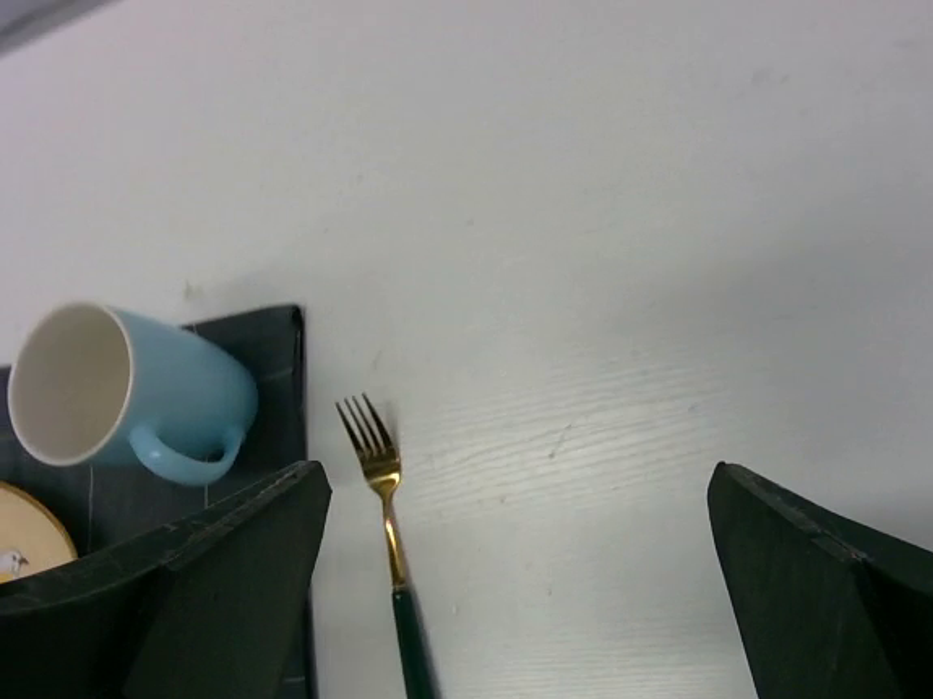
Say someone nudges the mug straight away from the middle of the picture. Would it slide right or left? left
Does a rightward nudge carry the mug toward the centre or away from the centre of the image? toward the centre
